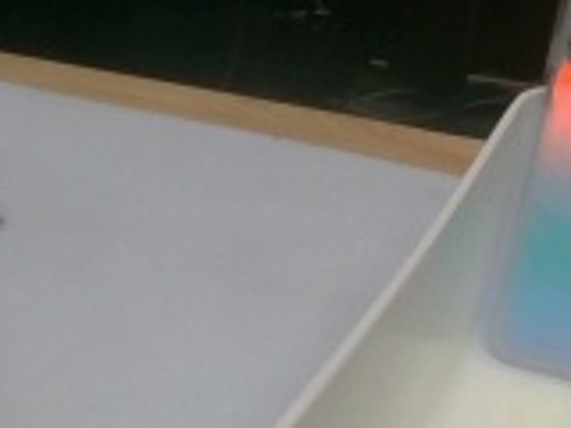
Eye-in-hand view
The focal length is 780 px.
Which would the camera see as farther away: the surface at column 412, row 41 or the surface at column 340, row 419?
It's the surface at column 412, row 41.
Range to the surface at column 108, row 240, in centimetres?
Roughly 39.2 cm from the viewpoint.
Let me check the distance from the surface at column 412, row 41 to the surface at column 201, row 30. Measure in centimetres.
Around 61.6 cm, point to point.
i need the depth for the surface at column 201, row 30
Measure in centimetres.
Maybe 162.1 cm.
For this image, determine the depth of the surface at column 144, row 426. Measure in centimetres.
Approximately 27.9 cm.
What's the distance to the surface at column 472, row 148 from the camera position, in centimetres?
Its depth is about 54.0 cm.
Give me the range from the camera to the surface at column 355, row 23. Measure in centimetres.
It's 216.5 cm away.
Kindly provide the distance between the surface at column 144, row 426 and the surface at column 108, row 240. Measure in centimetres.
Roughly 13.6 cm in a straight line.
